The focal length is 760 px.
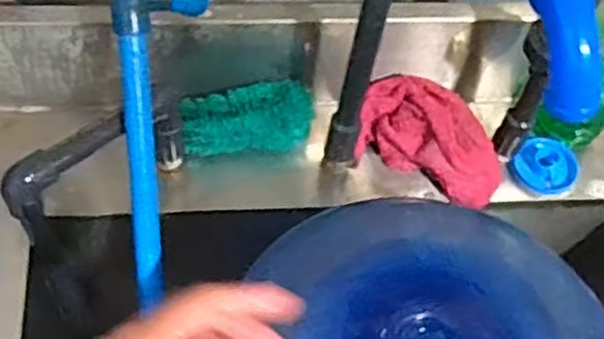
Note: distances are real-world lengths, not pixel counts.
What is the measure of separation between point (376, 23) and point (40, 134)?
0.335m

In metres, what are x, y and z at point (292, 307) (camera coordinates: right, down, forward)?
(-0.005, 0.066, 0.354)

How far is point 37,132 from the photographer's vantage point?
2.268 ft

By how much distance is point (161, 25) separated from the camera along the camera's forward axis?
63.1 cm

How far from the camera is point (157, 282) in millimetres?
593

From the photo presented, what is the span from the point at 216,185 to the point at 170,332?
14.45 inches

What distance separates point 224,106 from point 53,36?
0.150 meters

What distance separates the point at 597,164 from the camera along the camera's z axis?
2.361 feet

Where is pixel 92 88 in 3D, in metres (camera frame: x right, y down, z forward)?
(-0.184, -0.070, 0.668)

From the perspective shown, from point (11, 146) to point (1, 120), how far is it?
0.084 feet

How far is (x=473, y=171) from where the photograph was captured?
657 millimetres

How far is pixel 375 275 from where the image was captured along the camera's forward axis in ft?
1.569

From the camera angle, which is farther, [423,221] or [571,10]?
[423,221]

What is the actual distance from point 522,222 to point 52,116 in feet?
1.460

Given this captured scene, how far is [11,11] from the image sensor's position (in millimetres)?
615

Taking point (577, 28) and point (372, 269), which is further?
point (372, 269)

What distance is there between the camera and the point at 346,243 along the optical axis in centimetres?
49.3

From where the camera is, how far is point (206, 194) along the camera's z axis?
0.686 metres

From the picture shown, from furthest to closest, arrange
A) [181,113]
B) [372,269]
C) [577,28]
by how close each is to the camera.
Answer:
1. [181,113]
2. [372,269]
3. [577,28]

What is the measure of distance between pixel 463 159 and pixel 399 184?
6.5cm

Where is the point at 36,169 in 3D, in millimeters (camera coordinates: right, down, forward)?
(-194, 0, 551)

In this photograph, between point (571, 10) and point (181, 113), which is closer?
point (571, 10)

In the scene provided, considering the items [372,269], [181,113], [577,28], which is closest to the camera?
[577,28]
